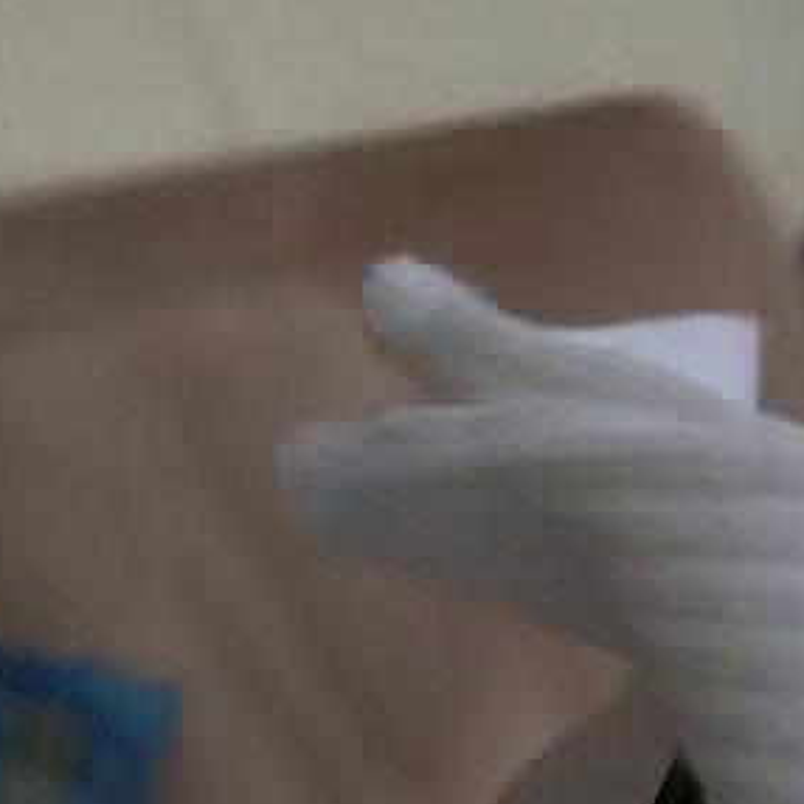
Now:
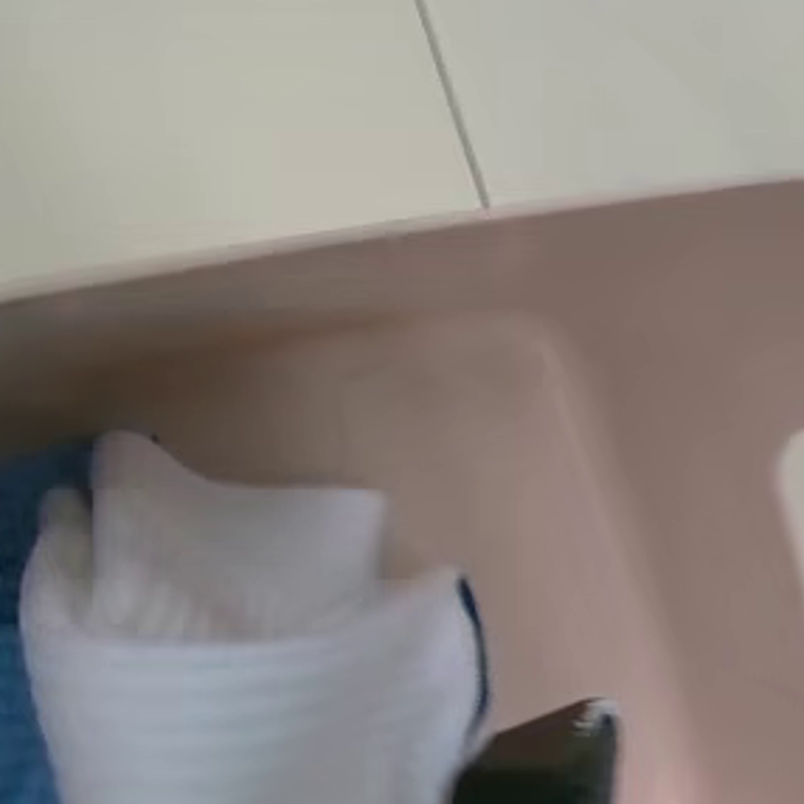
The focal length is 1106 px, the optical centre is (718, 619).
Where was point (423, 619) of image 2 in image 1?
moved
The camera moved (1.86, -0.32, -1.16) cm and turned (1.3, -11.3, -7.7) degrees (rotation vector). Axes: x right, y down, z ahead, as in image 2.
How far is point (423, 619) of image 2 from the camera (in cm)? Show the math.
Match in image 1: it moved, so can't triangulate
Depth ~ 17.6 cm
